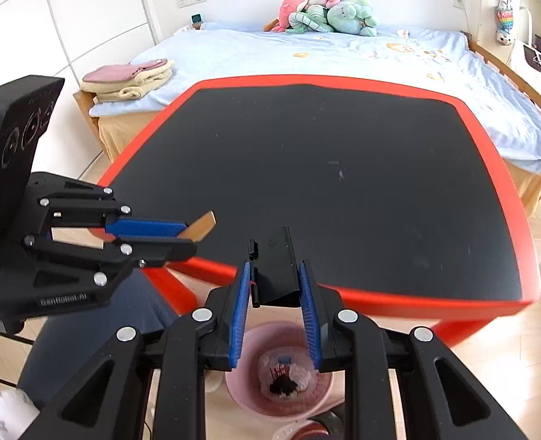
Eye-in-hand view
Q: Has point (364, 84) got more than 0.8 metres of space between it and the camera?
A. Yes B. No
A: B.
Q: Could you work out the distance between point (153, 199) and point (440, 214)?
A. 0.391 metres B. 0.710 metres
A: A.
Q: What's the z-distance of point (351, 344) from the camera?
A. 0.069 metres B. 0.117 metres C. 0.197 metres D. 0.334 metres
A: A.
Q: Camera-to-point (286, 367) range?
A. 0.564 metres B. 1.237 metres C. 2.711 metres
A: A.
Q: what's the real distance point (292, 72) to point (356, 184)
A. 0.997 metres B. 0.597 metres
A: B.
